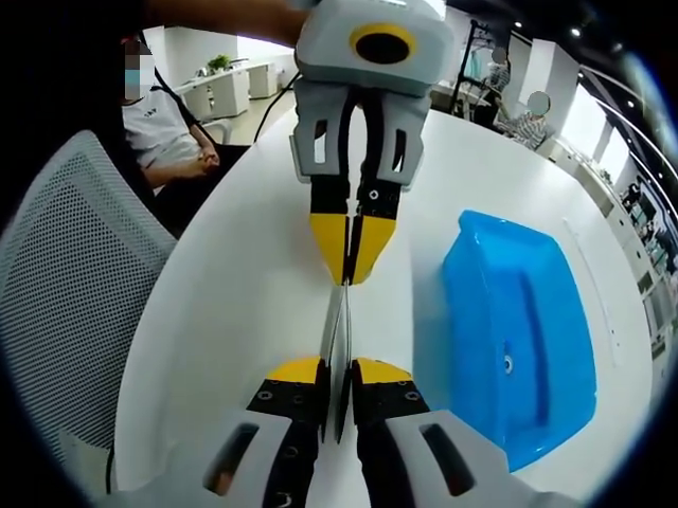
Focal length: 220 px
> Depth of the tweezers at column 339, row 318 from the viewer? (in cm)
14.4 centimeters.
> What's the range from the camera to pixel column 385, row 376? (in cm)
8.7 centimeters.
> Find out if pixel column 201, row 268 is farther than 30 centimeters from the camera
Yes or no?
No.
